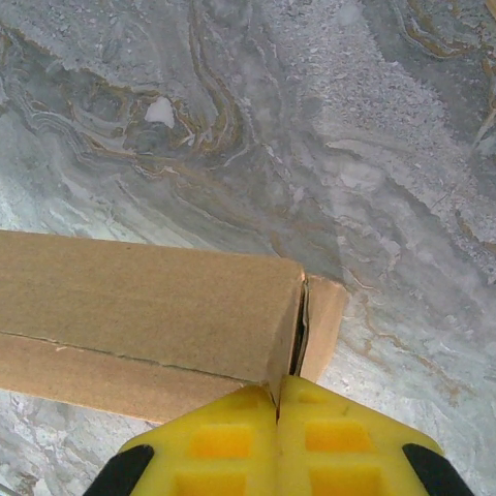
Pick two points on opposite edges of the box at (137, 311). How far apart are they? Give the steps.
Physical size ≈ 4.9 cm
Edge pixels: (128, 415), (144, 245)
Size in the image = √((144 - 128)² + (415 - 245)²) = 171 px
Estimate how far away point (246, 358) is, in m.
0.09
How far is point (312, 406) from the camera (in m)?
0.08
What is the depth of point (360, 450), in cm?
6.9
